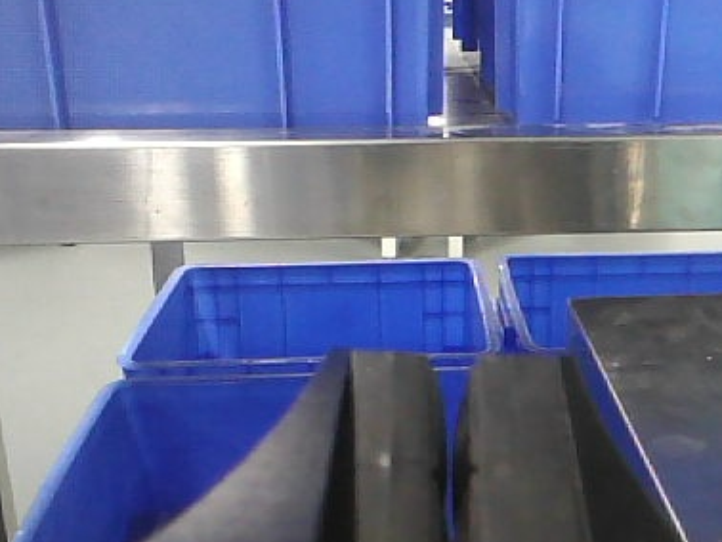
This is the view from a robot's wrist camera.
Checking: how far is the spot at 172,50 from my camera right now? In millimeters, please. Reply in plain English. In camera coordinates, the spot at 172,50 has a depth of 576 mm.
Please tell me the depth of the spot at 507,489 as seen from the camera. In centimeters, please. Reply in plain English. Along the camera's viewing axis, the spot at 507,489 is 9.2 cm out.
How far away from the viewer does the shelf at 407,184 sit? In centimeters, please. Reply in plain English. From the lens, the shelf at 407,184 is about 55.5 cm away.
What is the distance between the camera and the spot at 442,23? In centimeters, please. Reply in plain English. The z-distance from the camera to the spot at 442,23 is 60.0 cm.
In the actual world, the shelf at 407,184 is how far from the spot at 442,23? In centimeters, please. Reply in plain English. The direct distance between the shelf at 407,184 and the spot at 442,23 works out to 12.0 cm.
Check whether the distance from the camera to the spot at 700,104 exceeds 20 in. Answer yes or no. Yes
